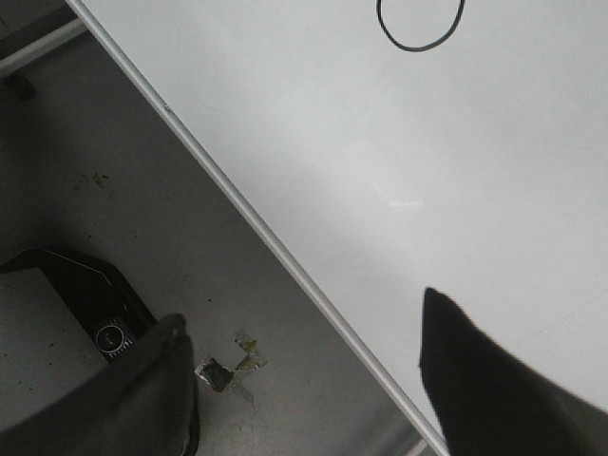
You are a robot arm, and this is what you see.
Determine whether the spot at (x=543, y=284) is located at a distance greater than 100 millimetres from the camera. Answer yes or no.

yes

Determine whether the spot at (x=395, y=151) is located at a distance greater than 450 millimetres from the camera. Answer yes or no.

no

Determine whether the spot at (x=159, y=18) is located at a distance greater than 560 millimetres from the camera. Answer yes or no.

no

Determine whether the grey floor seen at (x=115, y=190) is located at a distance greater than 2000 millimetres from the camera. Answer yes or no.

no

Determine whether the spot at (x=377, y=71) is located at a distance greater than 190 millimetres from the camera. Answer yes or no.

yes

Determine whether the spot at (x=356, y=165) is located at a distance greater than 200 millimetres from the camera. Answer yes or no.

yes

